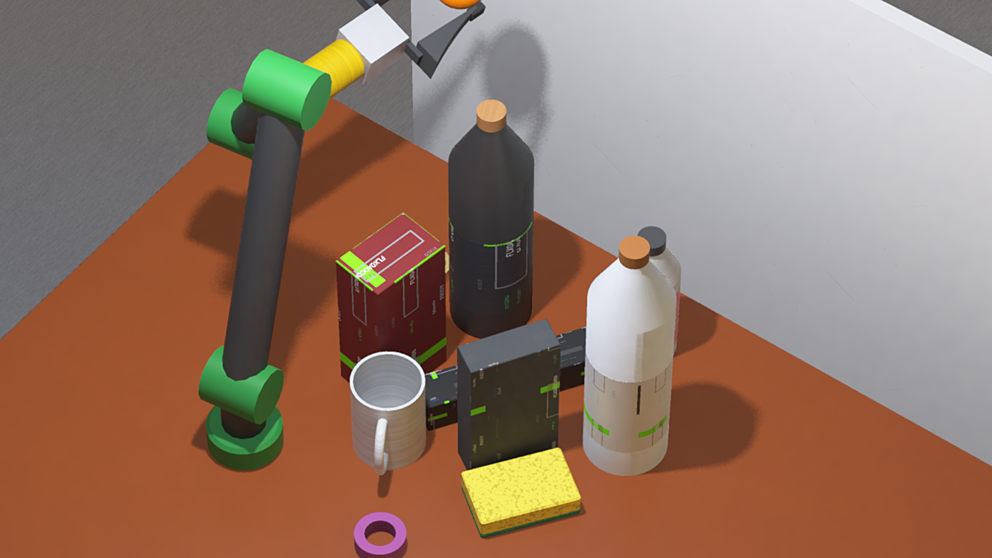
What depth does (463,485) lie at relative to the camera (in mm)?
3912

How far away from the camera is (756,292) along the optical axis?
175.39 inches

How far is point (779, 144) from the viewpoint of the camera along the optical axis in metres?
4.25

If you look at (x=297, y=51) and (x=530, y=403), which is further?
(x=297, y=51)

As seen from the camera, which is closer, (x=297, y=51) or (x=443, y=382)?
(x=443, y=382)

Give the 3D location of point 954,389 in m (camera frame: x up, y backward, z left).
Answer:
(-0.125, -4.338, -0.518)

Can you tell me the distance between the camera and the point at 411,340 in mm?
3955

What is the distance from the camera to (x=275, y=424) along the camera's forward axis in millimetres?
3938

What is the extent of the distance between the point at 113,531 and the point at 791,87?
35.04 inches

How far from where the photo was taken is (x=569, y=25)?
4346 mm

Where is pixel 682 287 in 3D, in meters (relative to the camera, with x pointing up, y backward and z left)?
(-0.010, -4.543, -0.220)

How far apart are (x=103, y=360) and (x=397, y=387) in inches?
12.72

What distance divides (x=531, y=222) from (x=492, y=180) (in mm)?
104

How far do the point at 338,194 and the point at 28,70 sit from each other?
1116mm

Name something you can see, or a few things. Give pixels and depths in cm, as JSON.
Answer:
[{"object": "bottle", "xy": [490, 226], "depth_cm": 391.4}, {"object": "box", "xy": [393, 297], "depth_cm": 387.6}]

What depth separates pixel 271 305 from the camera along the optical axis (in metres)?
3.82

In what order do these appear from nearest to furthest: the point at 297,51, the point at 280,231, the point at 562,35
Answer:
the point at 280,231 → the point at 562,35 → the point at 297,51

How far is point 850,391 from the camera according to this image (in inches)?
157.96
